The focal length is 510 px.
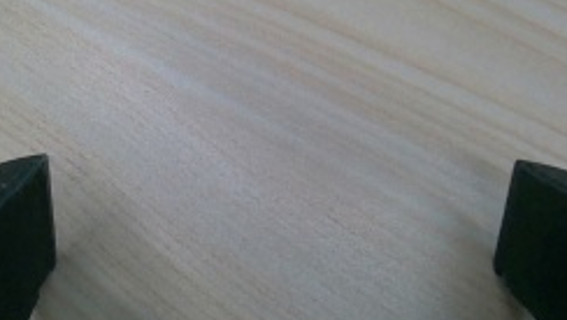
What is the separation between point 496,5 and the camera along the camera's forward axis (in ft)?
0.453

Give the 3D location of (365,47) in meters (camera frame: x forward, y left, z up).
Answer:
(0.128, -0.020, 0.028)

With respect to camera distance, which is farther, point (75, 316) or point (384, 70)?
point (384, 70)

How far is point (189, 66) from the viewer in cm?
12.0

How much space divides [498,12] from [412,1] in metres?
0.022

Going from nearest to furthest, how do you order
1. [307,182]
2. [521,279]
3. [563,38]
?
[521,279], [307,182], [563,38]

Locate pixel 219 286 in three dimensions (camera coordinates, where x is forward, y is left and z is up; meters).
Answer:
(0.098, 0.013, -0.024)

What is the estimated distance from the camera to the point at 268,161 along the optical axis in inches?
4.36

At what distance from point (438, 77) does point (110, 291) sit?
8.9cm

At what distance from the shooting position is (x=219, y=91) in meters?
0.118

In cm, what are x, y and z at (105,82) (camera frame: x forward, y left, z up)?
(11.5, 4.2, 1.8)

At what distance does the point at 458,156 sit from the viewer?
0.382 ft

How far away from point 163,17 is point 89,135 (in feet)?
0.124

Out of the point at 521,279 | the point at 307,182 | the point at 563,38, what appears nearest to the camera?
the point at 521,279

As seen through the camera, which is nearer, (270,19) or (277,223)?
(277,223)

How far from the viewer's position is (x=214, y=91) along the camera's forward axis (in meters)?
0.117

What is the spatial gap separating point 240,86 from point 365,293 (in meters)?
0.053

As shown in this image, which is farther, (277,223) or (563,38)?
(563,38)

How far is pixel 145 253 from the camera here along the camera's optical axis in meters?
0.099

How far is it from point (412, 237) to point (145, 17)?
0.271 ft

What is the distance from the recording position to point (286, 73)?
0.400 ft

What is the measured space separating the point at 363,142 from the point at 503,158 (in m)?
0.031

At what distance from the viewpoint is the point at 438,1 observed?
0.137 m
